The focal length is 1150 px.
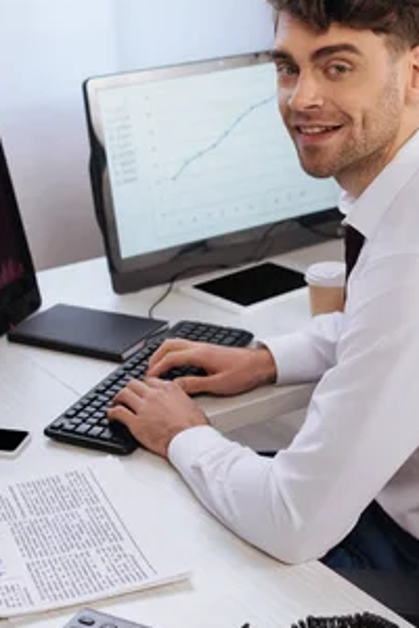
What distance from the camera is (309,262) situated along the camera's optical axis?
240cm

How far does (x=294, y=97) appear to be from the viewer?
1514mm

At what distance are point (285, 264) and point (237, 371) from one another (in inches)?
25.6

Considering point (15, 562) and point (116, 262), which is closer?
point (15, 562)

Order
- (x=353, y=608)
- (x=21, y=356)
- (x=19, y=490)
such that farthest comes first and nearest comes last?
(x=21, y=356) > (x=19, y=490) > (x=353, y=608)

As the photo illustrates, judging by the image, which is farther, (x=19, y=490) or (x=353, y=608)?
(x=19, y=490)

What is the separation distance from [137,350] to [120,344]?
33 mm

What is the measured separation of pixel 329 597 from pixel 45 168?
1696mm

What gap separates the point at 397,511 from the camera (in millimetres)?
1583

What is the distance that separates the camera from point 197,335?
1.96 m

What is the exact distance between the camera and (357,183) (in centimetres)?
156

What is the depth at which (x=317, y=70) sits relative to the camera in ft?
4.92

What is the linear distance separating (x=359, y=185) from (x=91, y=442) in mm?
508

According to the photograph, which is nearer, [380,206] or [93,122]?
[380,206]

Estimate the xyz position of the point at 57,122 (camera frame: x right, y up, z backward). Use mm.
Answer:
(-363, 458, -2724)

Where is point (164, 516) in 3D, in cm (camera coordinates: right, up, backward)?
(-6, -25, -144)

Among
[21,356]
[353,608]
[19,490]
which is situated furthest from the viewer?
[21,356]

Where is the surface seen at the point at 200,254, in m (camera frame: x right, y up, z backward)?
(-0.02, 0.12, -2.34)

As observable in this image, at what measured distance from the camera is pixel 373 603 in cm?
127

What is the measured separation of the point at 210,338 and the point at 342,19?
0.66 metres

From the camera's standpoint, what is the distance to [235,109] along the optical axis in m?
2.35

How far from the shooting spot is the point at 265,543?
135 cm

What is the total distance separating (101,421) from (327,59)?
594 millimetres
